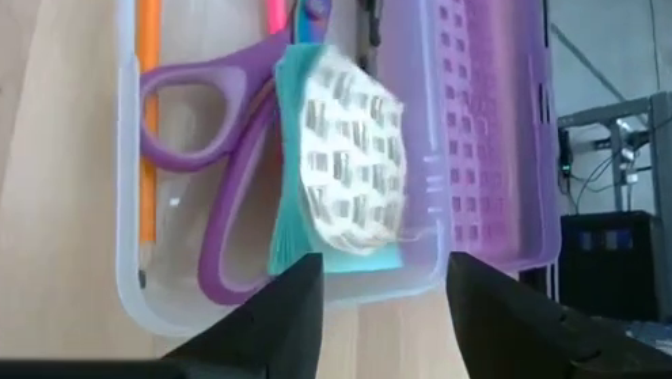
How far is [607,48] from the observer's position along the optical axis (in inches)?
119.11

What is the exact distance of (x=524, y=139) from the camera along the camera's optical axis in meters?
0.30

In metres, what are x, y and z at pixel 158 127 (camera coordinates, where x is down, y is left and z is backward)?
(-0.020, 0.057, -0.142)

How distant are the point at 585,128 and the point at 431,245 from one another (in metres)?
2.66

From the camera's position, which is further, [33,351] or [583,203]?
[583,203]

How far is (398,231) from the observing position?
0.601 feet

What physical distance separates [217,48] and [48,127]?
6.4cm

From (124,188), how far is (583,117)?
2680 mm

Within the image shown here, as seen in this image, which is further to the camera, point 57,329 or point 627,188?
point 627,188

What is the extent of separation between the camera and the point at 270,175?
0.492 ft

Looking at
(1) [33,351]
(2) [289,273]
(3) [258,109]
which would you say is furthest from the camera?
(3) [258,109]

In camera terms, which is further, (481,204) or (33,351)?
(481,204)

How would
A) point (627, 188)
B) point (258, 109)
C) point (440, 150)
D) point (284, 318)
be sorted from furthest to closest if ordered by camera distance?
point (627, 188)
point (440, 150)
point (258, 109)
point (284, 318)

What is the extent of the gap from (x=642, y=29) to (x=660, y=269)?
116.52 inches

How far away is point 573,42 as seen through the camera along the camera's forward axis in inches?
105.49

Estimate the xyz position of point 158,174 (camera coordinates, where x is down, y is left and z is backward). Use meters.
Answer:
(-0.005, 0.054, -0.134)

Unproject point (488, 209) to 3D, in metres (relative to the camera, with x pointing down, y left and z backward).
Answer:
(0.013, -0.094, -0.270)

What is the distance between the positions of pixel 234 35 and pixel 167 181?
68 mm

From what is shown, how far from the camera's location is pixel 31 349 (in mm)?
122

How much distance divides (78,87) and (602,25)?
11.947ft

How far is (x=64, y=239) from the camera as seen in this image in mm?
130

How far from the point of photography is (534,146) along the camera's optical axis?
0.30m

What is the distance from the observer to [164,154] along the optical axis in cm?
12.5
